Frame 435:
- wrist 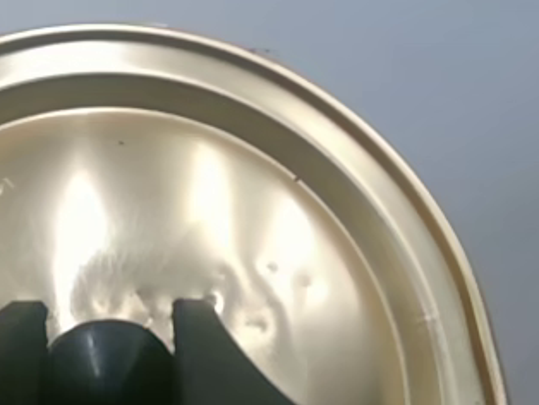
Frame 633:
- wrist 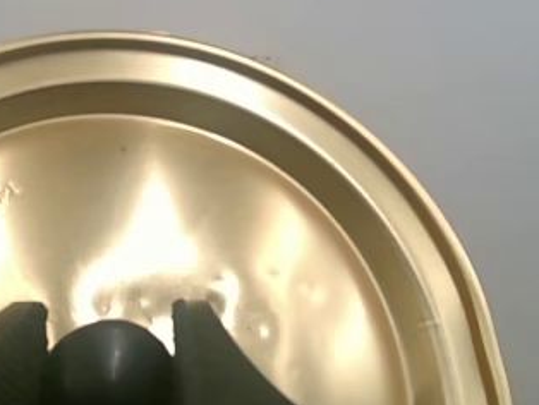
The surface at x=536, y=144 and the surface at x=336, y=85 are twelve centimetres apart.
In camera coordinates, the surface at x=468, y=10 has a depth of thirty-six centimetres.
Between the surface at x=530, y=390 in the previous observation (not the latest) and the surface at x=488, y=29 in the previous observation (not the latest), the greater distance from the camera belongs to the surface at x=530, y=390 in the previous observation (not the latest).
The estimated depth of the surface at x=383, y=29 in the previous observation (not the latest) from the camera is thirty-one centimetres.
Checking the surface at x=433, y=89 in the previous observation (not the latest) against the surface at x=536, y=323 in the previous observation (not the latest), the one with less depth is the surface at x=433, y=89 in the previous observation (not the latest).
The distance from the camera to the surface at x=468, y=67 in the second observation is thirty-seven centimetres.
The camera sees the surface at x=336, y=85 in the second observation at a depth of thirty-six centimetres.
